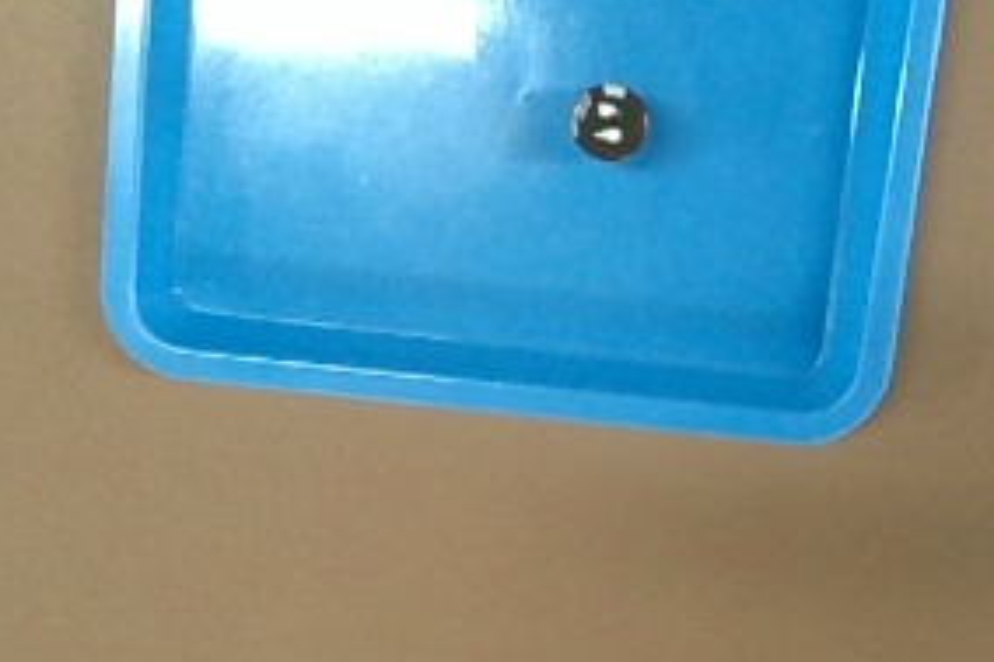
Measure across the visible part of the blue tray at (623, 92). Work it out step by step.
True span ~ 33.3 cm
Edges: (117, 39), (925, 125)
Apparent span = sqrt((925 - 117)**2 + (125 - 39)**2) = 813 px
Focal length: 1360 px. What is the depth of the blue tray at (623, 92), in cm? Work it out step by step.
Depth = focal length * true span / apparent span = 1360 * 33.3 / 813 = 55.7 cm
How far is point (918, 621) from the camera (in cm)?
62.7
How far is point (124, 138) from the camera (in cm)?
55.6
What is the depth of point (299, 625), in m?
0.62
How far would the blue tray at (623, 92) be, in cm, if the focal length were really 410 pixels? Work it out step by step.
Depth = focal length * true span / apparent span = 410 * 33.3 / 813 = 16.8 cm
